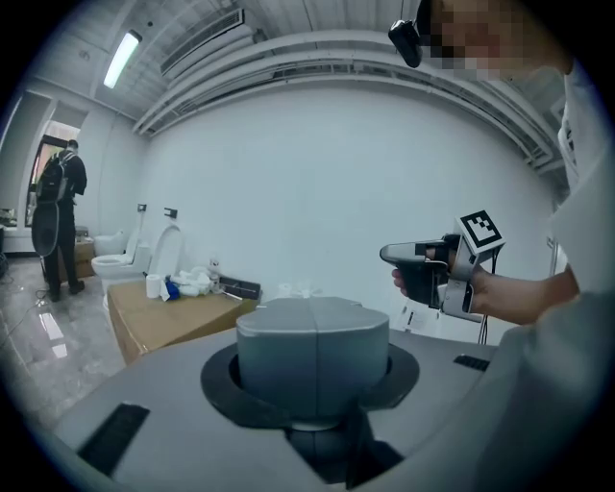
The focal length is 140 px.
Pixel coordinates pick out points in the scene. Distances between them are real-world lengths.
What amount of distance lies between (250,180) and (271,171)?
0.631 ft

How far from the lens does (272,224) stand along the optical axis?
3.319ft

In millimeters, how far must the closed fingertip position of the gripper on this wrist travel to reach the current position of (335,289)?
854

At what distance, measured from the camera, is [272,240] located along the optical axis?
1007mm

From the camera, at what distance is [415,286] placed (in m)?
0.210

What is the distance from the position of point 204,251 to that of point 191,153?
124.2 centimetres

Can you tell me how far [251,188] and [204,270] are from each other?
72.0 centimetres

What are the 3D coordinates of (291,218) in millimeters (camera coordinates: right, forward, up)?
(-109, 984, 192)

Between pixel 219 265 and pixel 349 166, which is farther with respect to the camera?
pixel 219 265

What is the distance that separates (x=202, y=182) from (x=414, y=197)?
183.8 centimetres

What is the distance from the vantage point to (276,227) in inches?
39.55

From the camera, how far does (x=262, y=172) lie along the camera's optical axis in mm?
1041

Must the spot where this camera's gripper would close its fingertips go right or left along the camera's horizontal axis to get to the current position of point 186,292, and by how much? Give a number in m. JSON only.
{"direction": "left", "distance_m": 0.703}

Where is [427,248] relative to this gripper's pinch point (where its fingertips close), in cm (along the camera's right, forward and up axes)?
(17.3, 7.4, 5.0)

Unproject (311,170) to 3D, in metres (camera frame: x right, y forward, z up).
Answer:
(0.031, 0.957, 0.538)

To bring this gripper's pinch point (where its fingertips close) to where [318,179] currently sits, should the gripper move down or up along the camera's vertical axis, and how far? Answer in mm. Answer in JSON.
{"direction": "up", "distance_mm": 519}

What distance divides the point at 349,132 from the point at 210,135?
1471mm

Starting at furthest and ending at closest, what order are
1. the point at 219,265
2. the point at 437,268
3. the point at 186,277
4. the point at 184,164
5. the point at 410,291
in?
the point at 184,164 → the point at 219,265 → the point at 186,277 → the point at 410,291 → the point at 437,268

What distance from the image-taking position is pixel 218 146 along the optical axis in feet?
3.830

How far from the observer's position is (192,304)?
635 mm

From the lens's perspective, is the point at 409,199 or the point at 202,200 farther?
the point at 202,200

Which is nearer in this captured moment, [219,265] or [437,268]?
[437,268]

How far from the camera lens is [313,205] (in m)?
0.954

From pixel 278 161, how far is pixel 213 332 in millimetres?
1180

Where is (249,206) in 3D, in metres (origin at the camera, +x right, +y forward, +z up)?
(-0.449, 1.058, 0.313)

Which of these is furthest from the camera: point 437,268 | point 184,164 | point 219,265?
point 184,164

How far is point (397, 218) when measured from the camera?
847 millimetres
